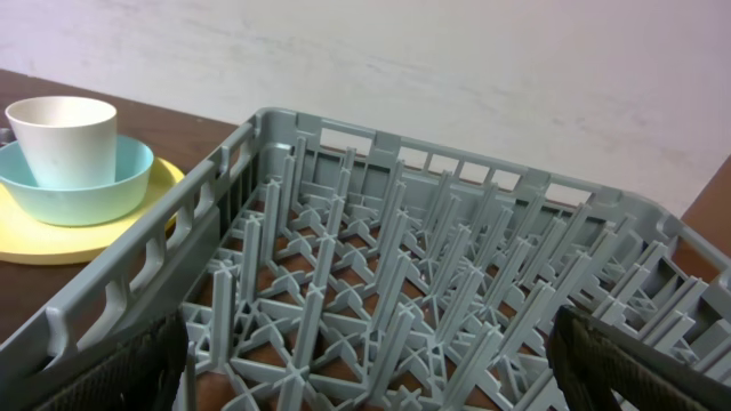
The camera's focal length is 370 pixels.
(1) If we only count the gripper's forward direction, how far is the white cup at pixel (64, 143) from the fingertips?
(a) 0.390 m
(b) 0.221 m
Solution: (b) 0.221 m
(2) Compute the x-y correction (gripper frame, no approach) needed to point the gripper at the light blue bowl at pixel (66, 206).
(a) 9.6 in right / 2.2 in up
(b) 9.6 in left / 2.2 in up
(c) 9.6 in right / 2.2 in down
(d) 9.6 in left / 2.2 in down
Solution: (d) 9.6 in left / 2.2 in down
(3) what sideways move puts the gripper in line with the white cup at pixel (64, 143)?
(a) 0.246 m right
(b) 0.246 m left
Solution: (b) 0.246 m left
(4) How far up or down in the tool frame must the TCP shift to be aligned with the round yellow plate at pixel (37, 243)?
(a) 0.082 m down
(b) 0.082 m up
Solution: (a) 0.082 m down
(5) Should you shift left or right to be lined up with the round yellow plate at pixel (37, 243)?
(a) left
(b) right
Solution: (a) left
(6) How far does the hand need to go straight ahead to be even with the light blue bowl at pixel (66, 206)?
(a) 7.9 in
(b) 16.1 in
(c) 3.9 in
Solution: (a) 7.9 in
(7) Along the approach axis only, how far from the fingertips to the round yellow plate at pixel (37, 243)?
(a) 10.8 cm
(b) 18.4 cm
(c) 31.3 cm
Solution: (b) 18.4 cm
